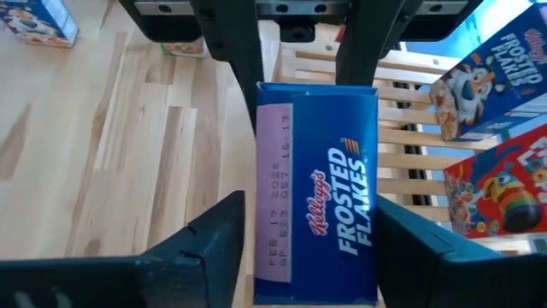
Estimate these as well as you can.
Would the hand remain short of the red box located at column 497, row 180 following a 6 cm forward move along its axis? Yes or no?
yes
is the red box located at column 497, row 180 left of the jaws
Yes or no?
no
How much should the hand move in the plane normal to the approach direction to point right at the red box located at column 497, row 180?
The in-plane displacement from the gripper axis to the red box located at column 497, row 180 amounts to 17.0 cm right and 4.5 cm down.
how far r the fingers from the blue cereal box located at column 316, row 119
Distance from the claw tips to the blue cereal box located at column 316, row 119 is estimated at 3.7 cm.
